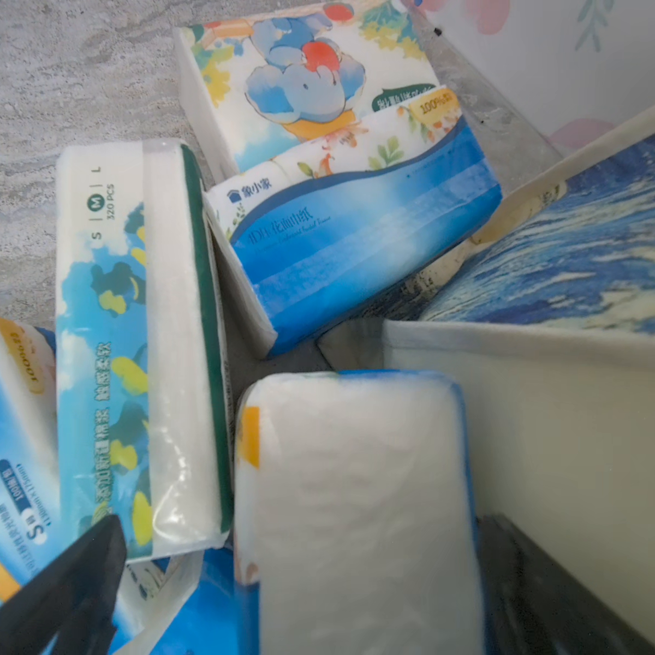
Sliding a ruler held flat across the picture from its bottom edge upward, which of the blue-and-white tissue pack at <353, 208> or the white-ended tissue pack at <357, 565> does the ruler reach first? the white-ended tissue pack
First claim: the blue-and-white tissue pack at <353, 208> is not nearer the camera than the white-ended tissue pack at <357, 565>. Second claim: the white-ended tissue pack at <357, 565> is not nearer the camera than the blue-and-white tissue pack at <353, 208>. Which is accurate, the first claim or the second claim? the first claim
